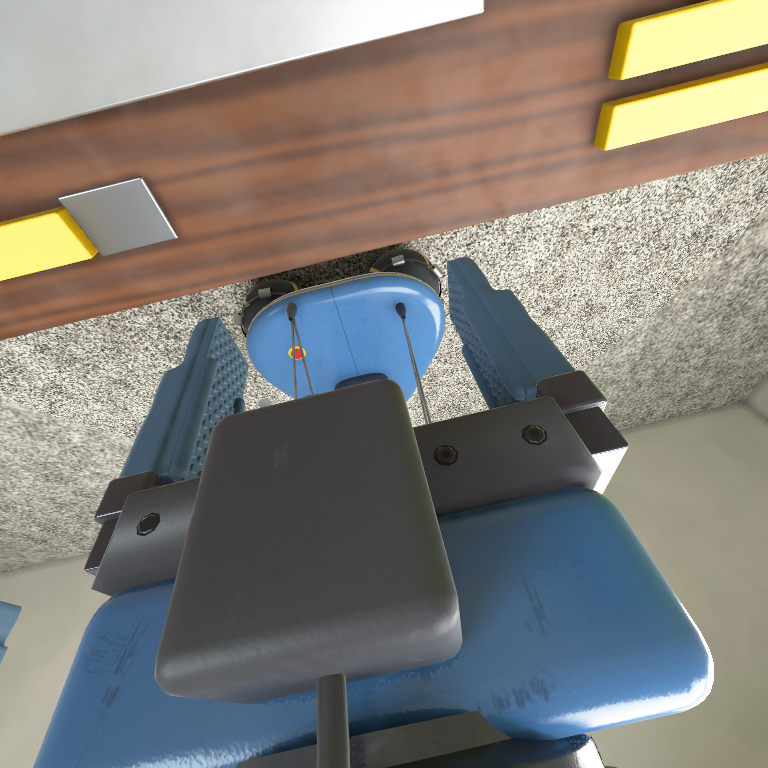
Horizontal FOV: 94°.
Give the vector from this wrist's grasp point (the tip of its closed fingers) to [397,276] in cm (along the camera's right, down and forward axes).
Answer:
(5.3, -24.4, 74.7)

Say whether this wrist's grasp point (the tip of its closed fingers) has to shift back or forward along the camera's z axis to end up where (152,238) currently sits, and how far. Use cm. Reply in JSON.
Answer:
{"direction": "forward", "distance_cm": 10.9}

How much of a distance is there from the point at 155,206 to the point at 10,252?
0.105 m

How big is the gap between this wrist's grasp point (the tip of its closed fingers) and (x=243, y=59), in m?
0.169

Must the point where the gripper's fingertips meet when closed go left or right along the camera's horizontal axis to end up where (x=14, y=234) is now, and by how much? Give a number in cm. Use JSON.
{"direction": "left", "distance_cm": 23.1}

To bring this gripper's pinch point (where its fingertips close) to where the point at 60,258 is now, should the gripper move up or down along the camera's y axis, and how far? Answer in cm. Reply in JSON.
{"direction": "up", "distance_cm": 6.1}

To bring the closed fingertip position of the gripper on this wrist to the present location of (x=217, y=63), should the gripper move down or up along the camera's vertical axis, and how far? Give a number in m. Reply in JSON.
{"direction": "up", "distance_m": 0.149}

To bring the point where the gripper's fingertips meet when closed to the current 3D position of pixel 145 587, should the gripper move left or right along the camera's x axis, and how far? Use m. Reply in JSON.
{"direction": "left", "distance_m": 0.024}

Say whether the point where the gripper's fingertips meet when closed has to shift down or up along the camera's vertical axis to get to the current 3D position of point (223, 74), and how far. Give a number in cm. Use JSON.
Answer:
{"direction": "up", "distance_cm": 14.6}

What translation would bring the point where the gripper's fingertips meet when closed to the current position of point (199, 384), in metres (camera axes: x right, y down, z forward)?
(-0.042, 0.030, -0.038)

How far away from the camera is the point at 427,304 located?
950mm

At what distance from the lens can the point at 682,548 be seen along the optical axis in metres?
1.606

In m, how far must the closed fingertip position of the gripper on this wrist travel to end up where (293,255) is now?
0.167

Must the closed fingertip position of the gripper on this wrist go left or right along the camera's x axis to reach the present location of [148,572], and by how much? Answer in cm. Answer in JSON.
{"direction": "left", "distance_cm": 2.4}

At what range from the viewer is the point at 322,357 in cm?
102.0

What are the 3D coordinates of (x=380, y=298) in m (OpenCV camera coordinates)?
(-0.009, -0.220, 0.915)

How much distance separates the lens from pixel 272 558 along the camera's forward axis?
4.0 cm

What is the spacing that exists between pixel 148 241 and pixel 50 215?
0.179 feet

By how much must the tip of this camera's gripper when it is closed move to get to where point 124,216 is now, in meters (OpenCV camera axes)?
(-0.165, -0.089, 0.097)

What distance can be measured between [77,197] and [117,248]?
36 mm
